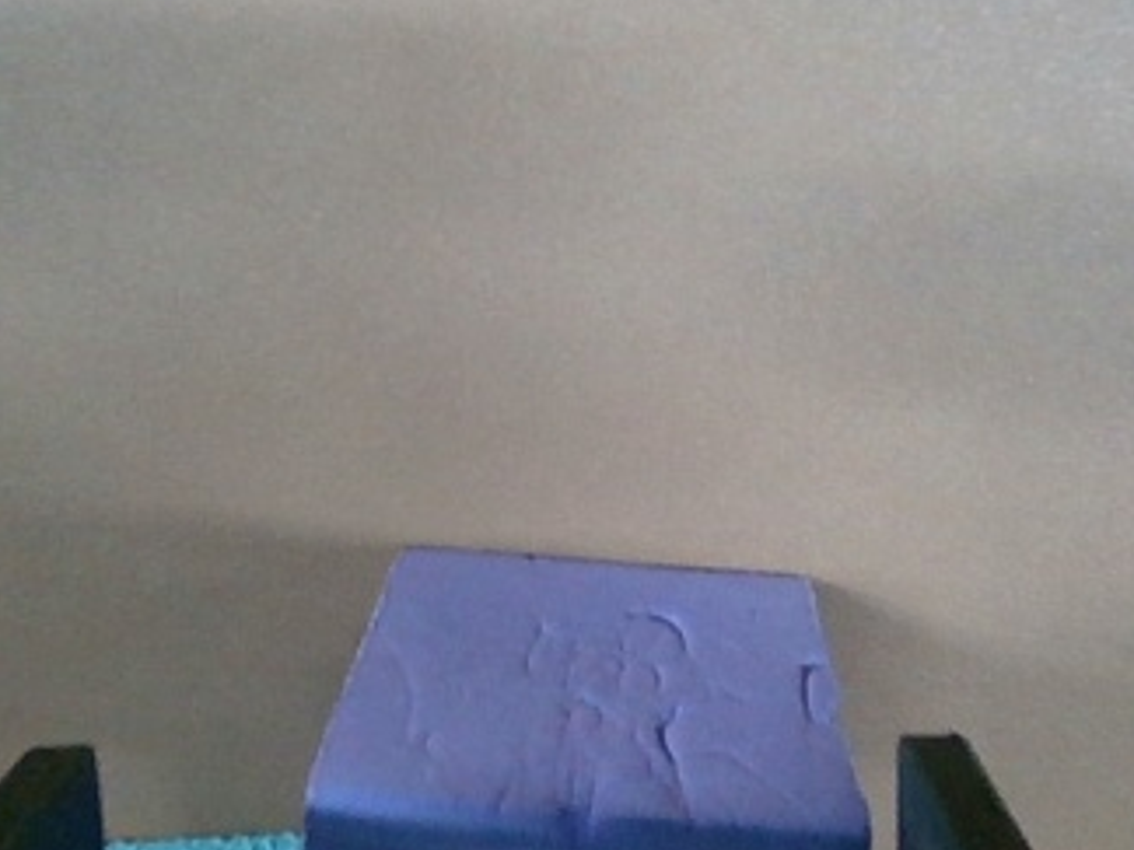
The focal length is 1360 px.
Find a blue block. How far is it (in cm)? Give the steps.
Location: (589, 827)
Edge pixels: (310, 821), (866, 845)
Size in pixels = sqrt((866 - 310)^2 + (845 - 821)^2) = 557 px
True size: about 5.6 cm
Distance from the camera = focal length * true size / size in pixels = 1360 * 5.6 / 557 = 13.7 cm
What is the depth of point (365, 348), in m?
0.187
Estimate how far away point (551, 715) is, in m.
0.151
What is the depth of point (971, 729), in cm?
19.6
